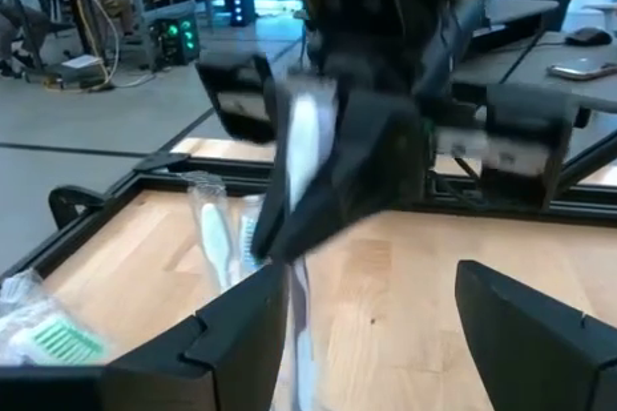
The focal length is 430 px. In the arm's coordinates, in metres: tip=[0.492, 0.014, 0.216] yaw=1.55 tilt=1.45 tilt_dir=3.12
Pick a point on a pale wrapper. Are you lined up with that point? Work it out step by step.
Pale wrapper: at (298, 129)
Spot straight below the gripper: below the image
Gap right in the image: about -0.023 m
Gap up in the image: about 0.079 m
Image right, in the arm's axes = (cos(yaw), sin(yaw)) = (cos(1.55), sin(1.55)) = (0.021, 1.000)
Image up, in the arm's axes = (-sin(yaw), cos(yaw)) = (-1.000, 0.021)
Move = gap right * image right + gap up * image up = -0.023 * (0.021, 1.000) + 0.079 * (-1.000, 0.021) = (-0.079, -0.021) m
Target = tip + move = (0.492, 0.014) + (-0.079, -0.021) = (0.413, -0.007) m
Distance to move = sqrt((-0.079)^2 + (-0.021)^2) = 0.082 m
Lined up (within 0.02 m)? 0.082 >= 0.02, so no
